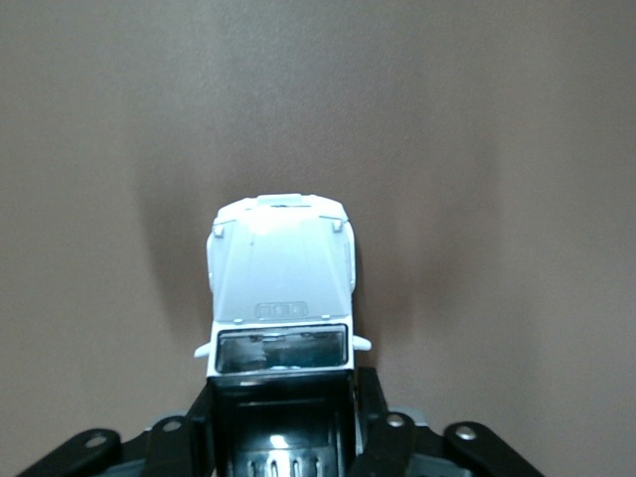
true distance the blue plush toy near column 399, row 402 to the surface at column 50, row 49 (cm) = can't see any blue plush toy
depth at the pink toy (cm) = pink toy not found
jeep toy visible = Y
